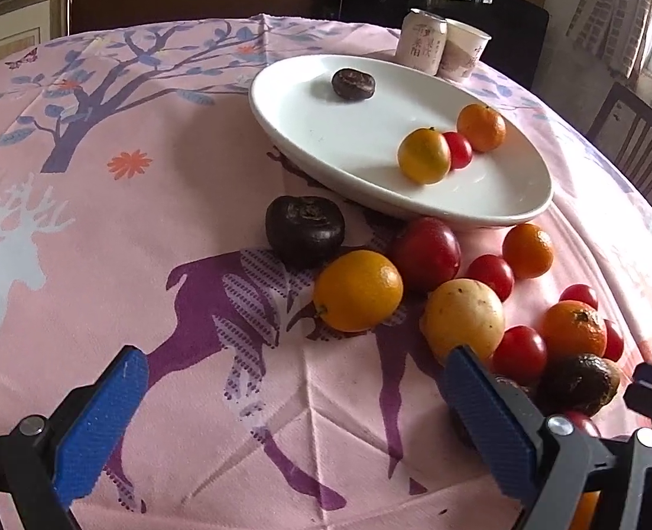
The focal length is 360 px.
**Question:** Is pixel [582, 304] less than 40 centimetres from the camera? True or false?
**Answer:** true

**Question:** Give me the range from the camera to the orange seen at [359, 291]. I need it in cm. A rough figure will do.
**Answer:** About 15 centimetres.

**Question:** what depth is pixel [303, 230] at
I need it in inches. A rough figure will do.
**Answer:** 7 inches from the camera.

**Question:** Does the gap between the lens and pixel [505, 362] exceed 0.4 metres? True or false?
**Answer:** false

